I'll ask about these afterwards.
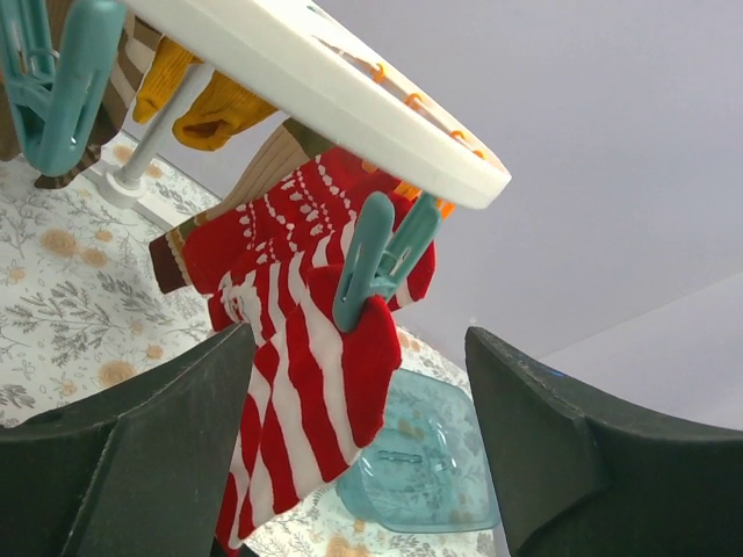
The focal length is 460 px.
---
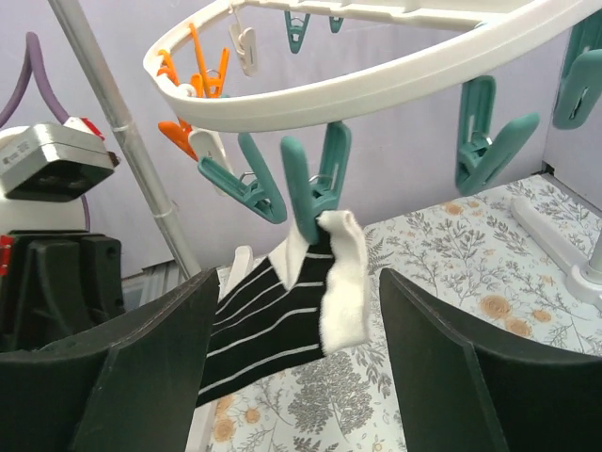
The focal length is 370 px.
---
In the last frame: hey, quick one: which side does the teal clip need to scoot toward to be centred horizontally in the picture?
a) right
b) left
b) left
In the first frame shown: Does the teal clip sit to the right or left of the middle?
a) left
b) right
a) left
